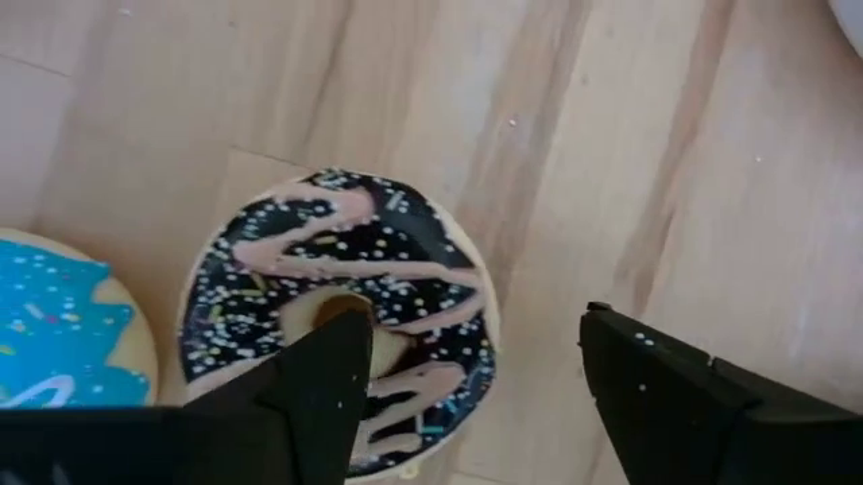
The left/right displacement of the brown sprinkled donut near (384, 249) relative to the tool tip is 0.9 inches to the left.
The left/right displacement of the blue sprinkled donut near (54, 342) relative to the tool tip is 3.8 inches to the left.
